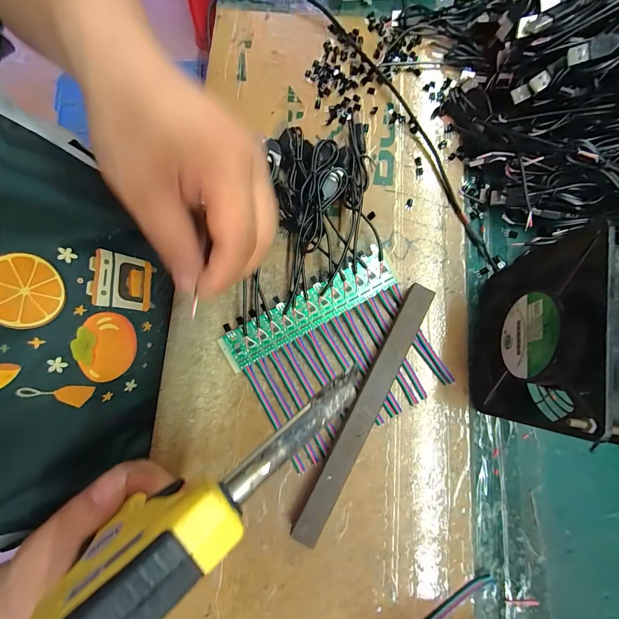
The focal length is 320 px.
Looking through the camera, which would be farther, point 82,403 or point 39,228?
point 82,403

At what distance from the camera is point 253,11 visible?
0.34 m

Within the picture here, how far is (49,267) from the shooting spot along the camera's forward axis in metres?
0.21

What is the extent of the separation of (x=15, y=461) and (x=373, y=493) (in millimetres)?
244

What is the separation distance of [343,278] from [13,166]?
0.23 m

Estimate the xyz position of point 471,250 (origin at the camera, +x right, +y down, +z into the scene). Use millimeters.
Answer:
(150, -55, 296)

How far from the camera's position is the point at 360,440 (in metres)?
0.24

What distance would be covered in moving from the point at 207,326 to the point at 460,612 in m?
0.29

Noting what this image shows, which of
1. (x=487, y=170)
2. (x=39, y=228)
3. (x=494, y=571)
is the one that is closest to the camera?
(x=39, y=228)

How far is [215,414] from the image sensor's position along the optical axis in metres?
0.27

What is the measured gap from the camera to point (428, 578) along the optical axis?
0.791 ft

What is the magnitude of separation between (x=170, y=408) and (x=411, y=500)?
8.23 inches

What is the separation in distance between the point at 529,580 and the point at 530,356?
0.586ft

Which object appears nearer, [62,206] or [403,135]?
[62,206]

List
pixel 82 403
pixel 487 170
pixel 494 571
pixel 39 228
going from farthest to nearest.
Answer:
pixel 487 170
pixel 494 571
pixel 82 403
pixel 39 228

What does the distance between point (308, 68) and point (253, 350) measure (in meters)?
0.29

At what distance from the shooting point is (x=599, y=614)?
0.24 meters

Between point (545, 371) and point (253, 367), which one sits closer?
point (545, 371)

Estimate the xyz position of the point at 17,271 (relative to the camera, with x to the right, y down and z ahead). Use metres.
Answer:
(-0.174, -0.022, 0.190)

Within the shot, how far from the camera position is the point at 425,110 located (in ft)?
1.06

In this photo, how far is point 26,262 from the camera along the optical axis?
0.636ft

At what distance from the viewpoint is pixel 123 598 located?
0.12m

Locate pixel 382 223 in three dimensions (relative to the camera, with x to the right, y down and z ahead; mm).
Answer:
(68, -80, 296)
